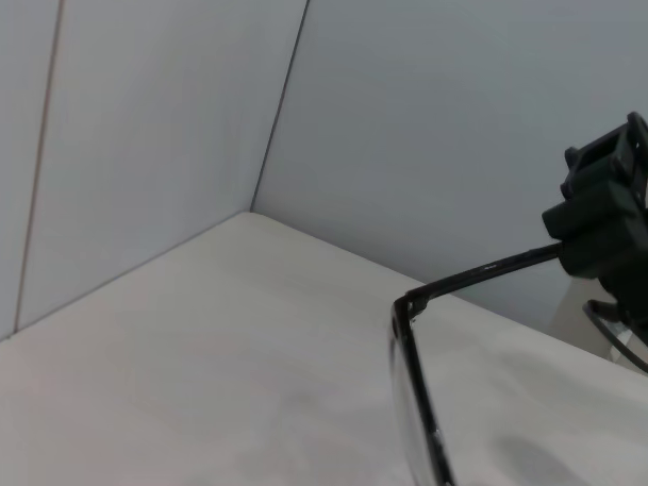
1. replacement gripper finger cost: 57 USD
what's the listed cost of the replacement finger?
57 USD
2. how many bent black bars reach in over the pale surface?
There is one bent black bar.
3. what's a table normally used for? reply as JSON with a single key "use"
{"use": "holding objects or providing a flat surface to work on"}
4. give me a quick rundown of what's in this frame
A pale, mostly bare surface sits in a corner between light grey-white panels. Dark mechanical parts come in from the right, including a thin black bar that bends down toward the bottom edge.
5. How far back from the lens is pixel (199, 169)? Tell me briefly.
Maybe 62.7 cm.
